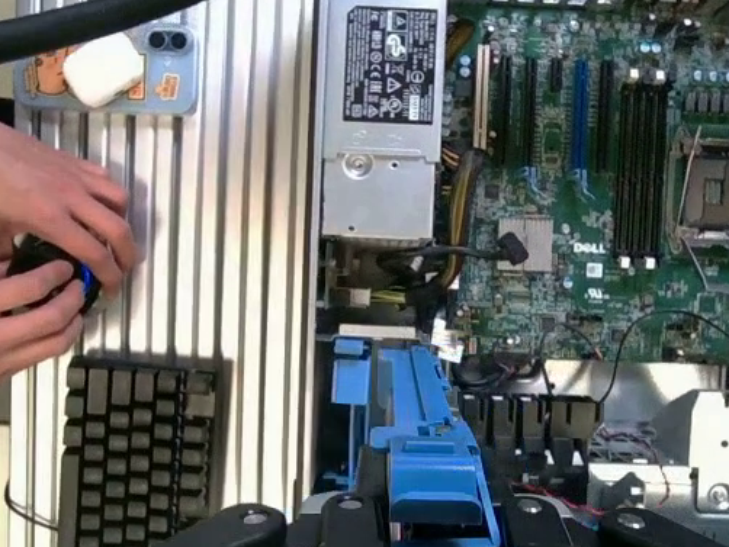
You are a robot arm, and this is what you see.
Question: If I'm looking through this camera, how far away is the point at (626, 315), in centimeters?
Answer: About 46.8 cm.

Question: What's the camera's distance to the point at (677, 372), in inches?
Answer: About 18.8 in.

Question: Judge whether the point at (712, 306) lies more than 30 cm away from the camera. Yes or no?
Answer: Yes.

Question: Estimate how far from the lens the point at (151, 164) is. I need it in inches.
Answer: About 19.8 in.

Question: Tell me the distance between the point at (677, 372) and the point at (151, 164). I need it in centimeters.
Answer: About 48.7 cm.

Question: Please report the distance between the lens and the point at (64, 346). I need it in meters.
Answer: About 0.438 m.

